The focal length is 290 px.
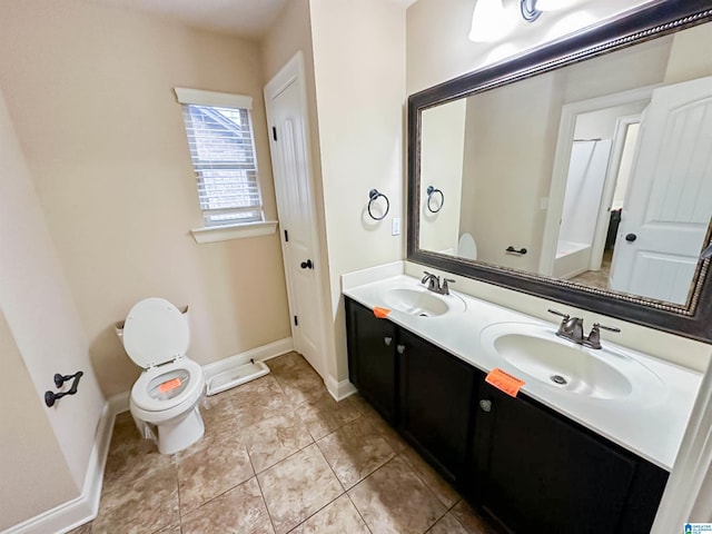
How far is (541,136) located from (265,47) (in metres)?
1.81

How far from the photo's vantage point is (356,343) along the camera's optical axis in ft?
6.04

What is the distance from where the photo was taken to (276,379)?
88.7 inches

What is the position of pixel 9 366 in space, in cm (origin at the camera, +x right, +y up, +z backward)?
(-130, -37, -109)

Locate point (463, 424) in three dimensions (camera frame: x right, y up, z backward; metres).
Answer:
(0.44, -0.65, -1.19)

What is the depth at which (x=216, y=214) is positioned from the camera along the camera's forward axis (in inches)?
82.2

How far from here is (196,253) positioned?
2.06 meters

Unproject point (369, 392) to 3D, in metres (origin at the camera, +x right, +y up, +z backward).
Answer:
(0.09, -0.79, -1.82)

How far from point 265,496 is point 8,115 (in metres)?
2.27

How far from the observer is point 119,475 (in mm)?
1546

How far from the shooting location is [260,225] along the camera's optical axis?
2234 mm

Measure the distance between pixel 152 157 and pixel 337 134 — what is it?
1.19 meters

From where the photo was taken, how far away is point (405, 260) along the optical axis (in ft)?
6.81

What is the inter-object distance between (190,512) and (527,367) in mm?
1676

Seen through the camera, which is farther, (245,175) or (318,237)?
(245,175)

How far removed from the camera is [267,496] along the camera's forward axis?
4.61 ft

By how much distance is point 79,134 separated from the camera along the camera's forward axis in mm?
1611

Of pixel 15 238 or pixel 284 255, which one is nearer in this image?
pixel 15 238

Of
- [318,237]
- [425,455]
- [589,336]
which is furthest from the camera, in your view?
[318,237]

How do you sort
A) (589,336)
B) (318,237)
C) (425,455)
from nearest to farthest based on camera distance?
(589,336)
(425,455)
(318,237)

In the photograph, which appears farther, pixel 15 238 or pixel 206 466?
pixel 206 466

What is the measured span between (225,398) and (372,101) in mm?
2210

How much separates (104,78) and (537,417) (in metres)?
2.62
